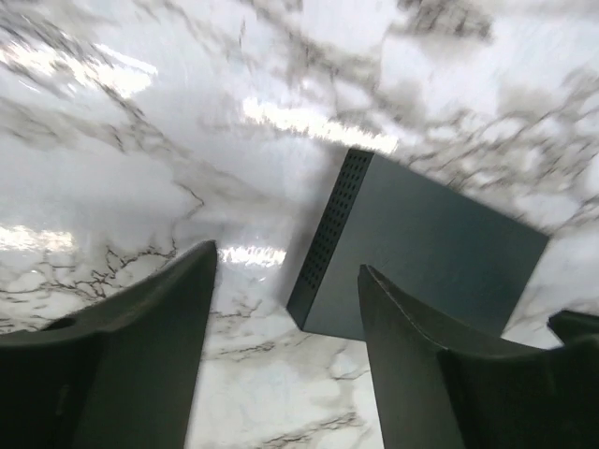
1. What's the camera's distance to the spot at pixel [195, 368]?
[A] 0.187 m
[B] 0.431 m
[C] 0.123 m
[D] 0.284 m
C
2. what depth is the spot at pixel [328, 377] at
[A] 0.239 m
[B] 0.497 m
A
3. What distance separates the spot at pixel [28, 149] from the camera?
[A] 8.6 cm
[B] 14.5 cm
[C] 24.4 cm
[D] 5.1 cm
B
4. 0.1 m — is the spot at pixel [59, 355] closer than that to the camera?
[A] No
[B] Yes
B
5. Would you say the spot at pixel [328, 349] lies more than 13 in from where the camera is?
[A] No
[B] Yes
A
